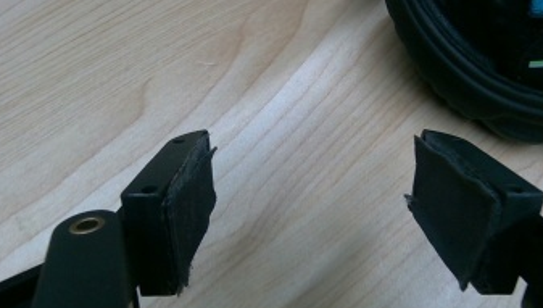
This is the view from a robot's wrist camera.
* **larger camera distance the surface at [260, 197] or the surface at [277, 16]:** The surface at [277, 16]
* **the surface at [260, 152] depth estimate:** 13.7 cm
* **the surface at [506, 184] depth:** 7.0 cm
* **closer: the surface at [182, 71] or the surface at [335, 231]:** The surface at [335, 231]
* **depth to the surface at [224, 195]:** 13.0 cm
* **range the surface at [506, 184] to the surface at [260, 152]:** 8.6 cm
